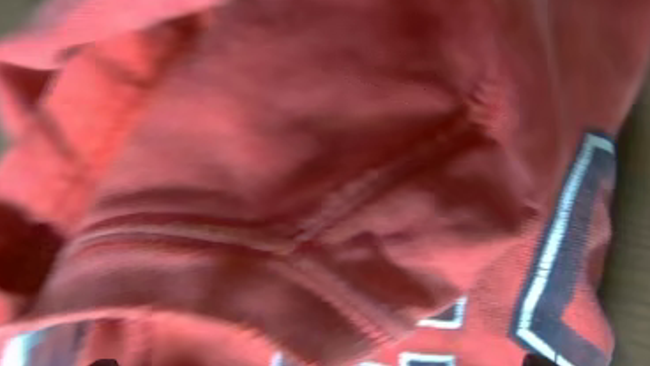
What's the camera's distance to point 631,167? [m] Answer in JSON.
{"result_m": 0.182}

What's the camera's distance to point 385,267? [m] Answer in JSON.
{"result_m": 0.111}

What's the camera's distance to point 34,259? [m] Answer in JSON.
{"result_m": 0.151}

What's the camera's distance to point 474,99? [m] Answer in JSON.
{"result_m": 0.112}

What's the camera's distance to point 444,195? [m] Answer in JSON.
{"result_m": 0.110}

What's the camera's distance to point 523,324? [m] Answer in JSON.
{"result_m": 0.120}

